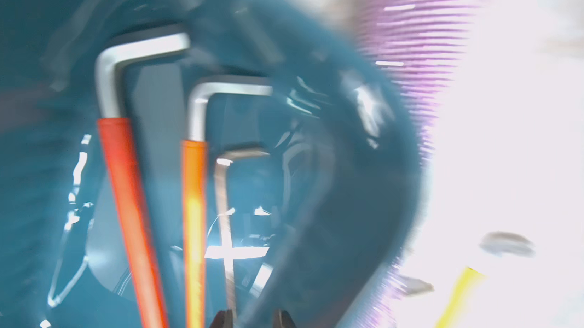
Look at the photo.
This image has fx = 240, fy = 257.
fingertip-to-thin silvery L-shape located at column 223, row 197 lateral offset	21 mm to the left
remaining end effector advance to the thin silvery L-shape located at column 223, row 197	63 mm
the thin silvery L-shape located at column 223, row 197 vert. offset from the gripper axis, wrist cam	13 mm up
